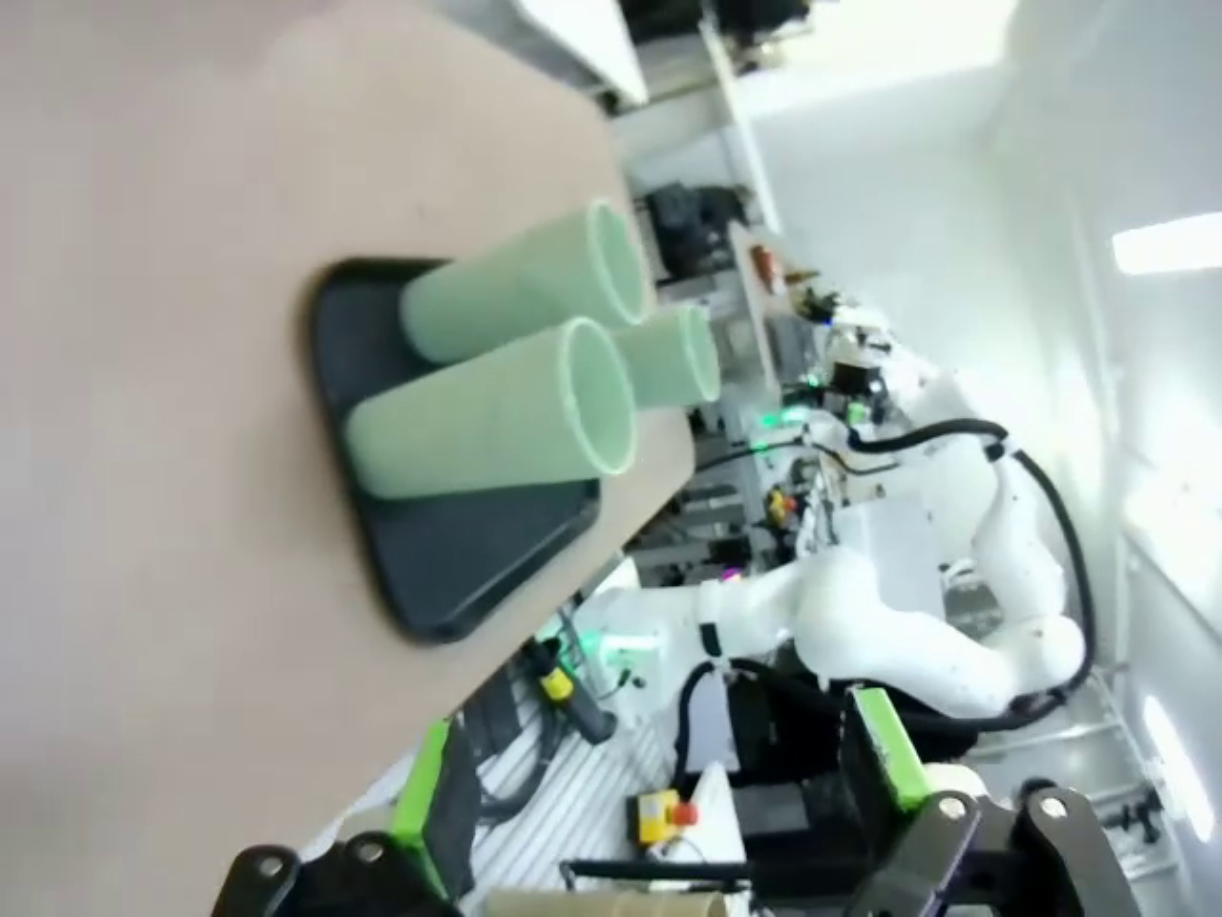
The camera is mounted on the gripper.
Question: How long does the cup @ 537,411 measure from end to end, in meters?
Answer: 0.177 m

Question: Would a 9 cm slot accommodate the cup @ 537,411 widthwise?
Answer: Yes

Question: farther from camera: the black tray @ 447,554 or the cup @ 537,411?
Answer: The black tray

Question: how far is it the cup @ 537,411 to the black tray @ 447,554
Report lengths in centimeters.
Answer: 17.8 cm

